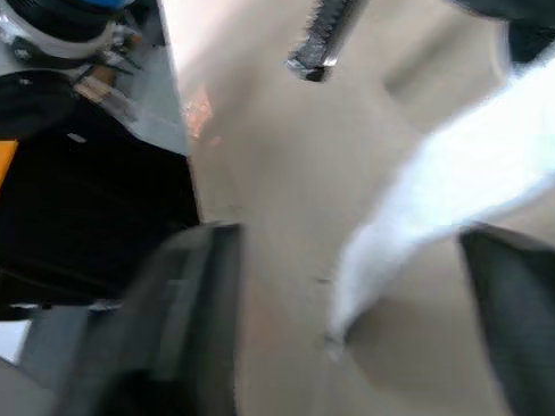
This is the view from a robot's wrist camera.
Is the surface at <527, 286> less than 13 centimeters from the camera?
Answer: Yes.
So how far away from us is the surface at <303, 51> in this picture in centimeters? Tell me briefly.
Answer: Approximately 15.2 centimeters.
Between the surface at <529, 281> and the surface at <247, 7>, which is further from where the shot was taken? Tell me briefly.
Answer: The surface at <247, 7> is deeper.
is the surface at <323, 392> more distant from the lens than the surface at <99, 205>
Answer: No.
How far back from the lens is the surface at <372, 305> in centimeters? Tell me briefly.
Answer: 11.5 centimeters from the camera.
Length of the straight line joining the surface at <372, 305> and the surface at <303, 51> in centimeters? Tell me briefly.
Answer: ~9.0 centimeters
Say how far the surface at <99, 205> is from the surface at <529, 281>. [centimeters] Tell me briefly.
Answer: approx 86.4 centimeters
